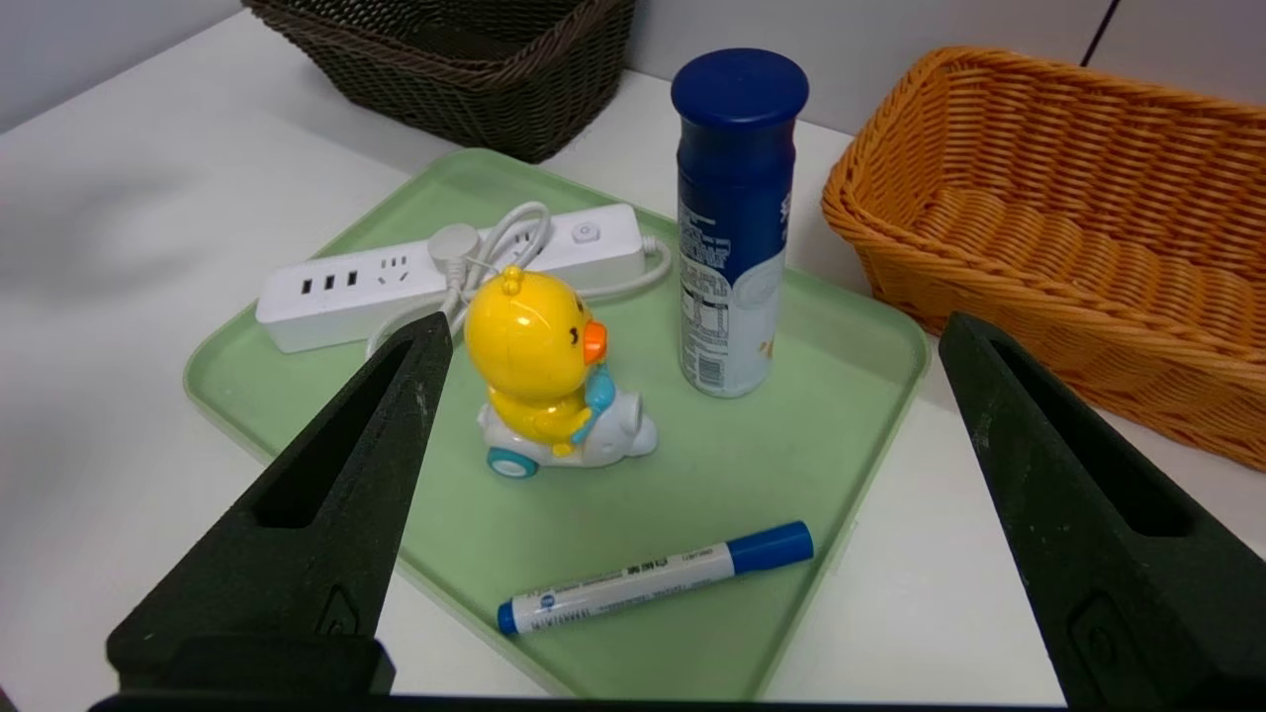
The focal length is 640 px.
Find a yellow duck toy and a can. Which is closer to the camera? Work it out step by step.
Yellow duck toy: at (534, 332), depth ≈ 25.4 cm
Can: at (740, 87), depth ≈ 22.7 cm
Depths: 22.7 < 25.4
Closer to the camera: can
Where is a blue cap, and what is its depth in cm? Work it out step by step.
Position in the image: (775, 547)
Edge pixels: (732, 559), (810, 538)
Apparent size = √((810 - 732)² + (559 - 538)²) = 81 px
Real size ≈ 3.7 cm
Depth = focal length · real size / apparent size = 640 · 3.7 / 81 = 29.2 cm
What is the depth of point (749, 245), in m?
0.262
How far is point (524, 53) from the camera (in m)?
0.407
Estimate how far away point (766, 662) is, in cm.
27.6
